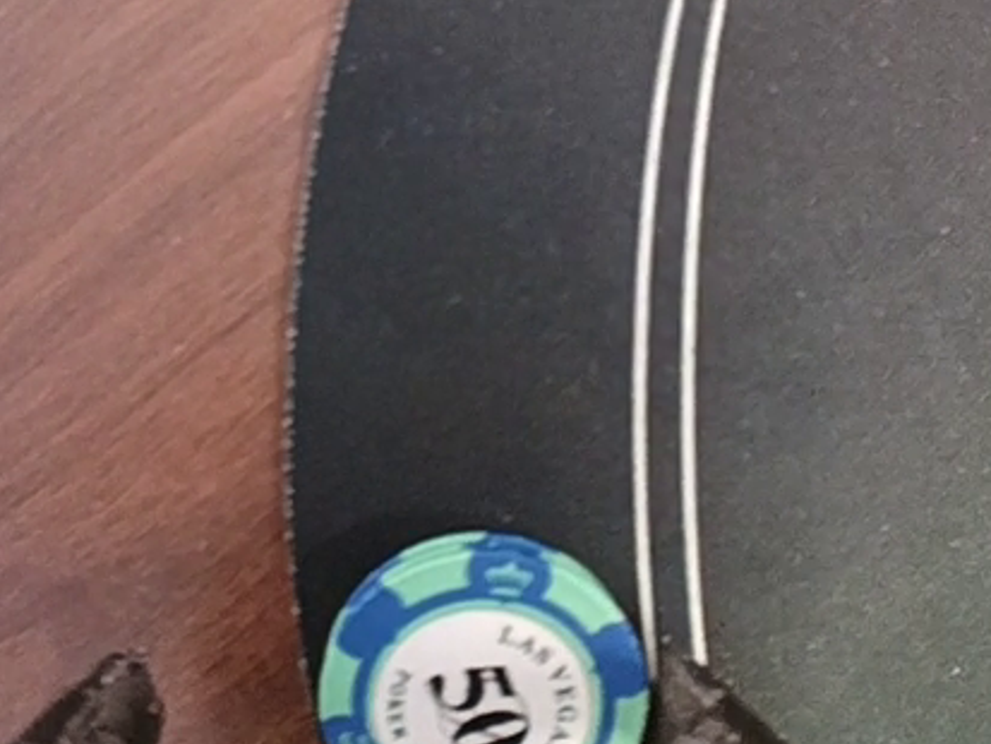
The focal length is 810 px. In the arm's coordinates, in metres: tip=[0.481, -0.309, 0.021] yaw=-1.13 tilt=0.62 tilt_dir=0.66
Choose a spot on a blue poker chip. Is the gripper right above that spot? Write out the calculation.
Blue poker chip: pixel (483, 694)
Where the gripper would land: (400, 705)
Offset right in the image ≈ 0.011 m
Offset up in the image ≈ 0.004 m
Image right, in the arm's axes = (cos(yaw), sin(yaw)) = (cos(-1.13), sin(-1.13)) = (0.427, -0.904)
Image up, in the arm's axes = (-sin(yaw), cos(yaw)) = (0.904, 0.427)
Move = offset right × image right + offset up × image up = 0.011 × (0.427, -0.904) + 0.004 × (0.904, 0.427) = (0.008, -0.008) m
Target = tip + move = (0.481, -0.309) + (0.008, -0.008) = (0.489, -0.317) m
Length of the move = √(0.008² + (-0.008)²) = 0.011 m
Lined up (within 0.02 m)? 0.011 < 0.02, so yes
